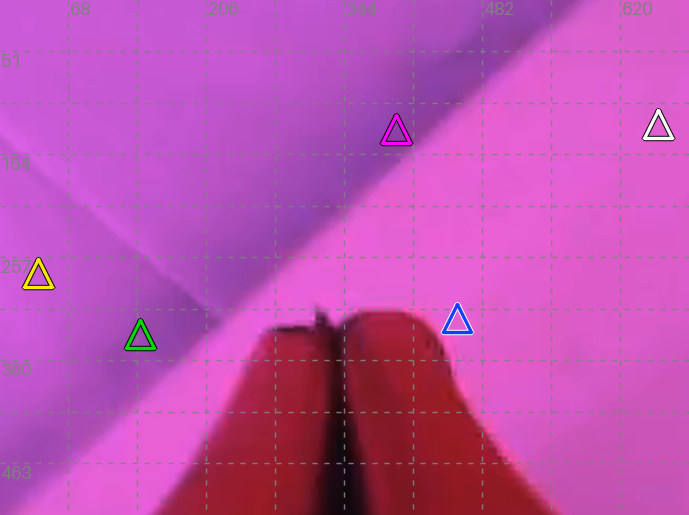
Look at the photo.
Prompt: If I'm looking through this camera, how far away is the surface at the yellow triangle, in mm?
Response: about 764 millimeters

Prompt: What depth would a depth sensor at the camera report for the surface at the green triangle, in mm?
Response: about 801 millimeters

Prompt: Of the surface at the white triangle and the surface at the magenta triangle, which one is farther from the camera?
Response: the surface at the magenta triangle

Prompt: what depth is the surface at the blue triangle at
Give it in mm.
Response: about 545 millimeters

